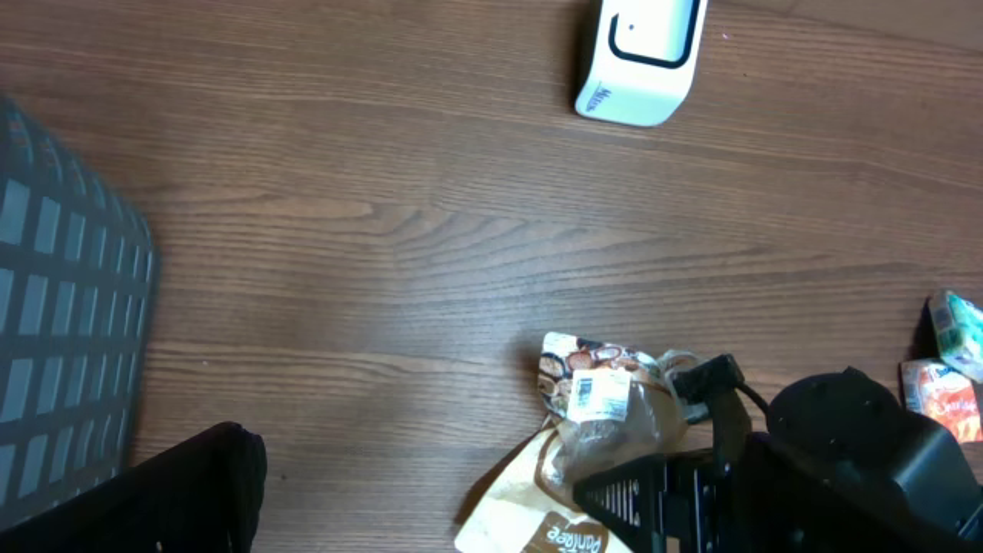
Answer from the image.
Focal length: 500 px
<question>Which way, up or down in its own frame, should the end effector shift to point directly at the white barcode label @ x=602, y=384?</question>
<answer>Move down.</answer>
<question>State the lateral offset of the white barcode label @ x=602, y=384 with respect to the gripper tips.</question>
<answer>Should be 0.086 m right.</answer>
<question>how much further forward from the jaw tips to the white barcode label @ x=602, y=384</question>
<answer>Looks like 0.247 m.</answer>
